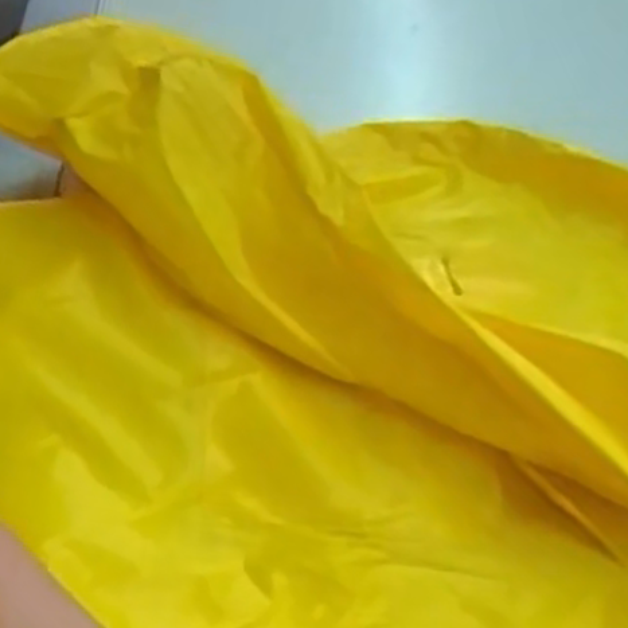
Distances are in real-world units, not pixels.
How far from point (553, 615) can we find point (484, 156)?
290 millimetres

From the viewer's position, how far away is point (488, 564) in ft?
1.760

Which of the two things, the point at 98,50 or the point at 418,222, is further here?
the point at 418,222

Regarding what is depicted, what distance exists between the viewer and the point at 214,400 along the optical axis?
0.538 meters

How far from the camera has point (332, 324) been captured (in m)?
0.540

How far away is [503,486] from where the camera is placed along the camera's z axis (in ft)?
1.839

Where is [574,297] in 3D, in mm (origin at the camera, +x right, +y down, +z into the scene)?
(156, -12, 664)

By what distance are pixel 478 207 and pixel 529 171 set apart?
1.88 inches

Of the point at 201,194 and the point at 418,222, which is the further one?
the point at 418,222

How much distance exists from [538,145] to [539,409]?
234 millimetres

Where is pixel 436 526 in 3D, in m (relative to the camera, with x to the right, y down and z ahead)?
(0.057, 0.100, 0.538)

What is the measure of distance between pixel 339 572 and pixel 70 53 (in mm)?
298

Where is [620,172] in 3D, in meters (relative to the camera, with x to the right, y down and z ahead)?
(0.192, -0.091, 0.685)

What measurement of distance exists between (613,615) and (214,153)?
294 millimetres

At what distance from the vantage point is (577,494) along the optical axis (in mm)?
567

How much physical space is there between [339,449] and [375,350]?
0.052 metres

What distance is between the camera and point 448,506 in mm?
546

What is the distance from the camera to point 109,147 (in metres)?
0.531

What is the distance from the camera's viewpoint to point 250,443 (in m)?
0.534

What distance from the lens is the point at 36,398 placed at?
532 mm

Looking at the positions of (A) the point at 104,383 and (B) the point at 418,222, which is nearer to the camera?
(A) the point at 104,383
